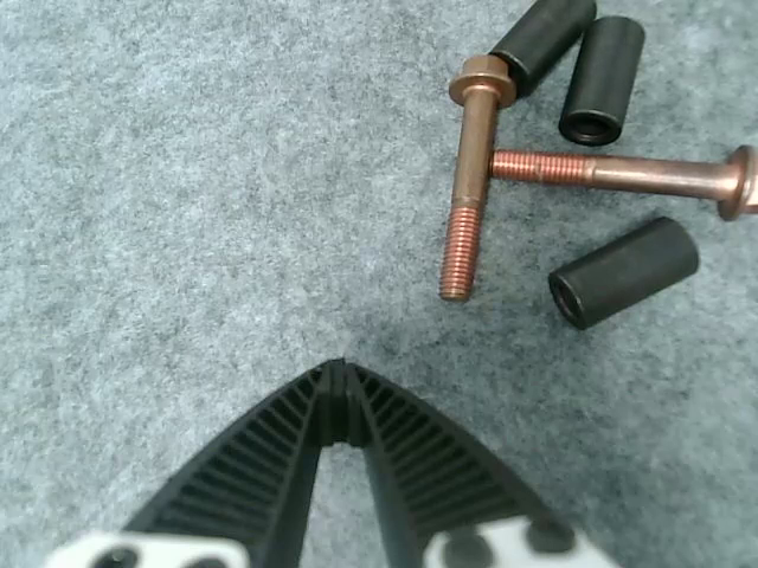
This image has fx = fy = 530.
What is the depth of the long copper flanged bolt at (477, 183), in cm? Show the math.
Real size ≈ 6.8 cm
Endpoints: (473, 279), (484, 55)
Apparent size = √((484 − 473)² + (279 − 55)²) = 224 px
Depth = focal length × real size ÷ apparent size = 530 × 6.8 ÷ 224 = 16.1 cm
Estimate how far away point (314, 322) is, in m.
0.17
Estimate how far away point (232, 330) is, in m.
0.17
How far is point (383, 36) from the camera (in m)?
0.19
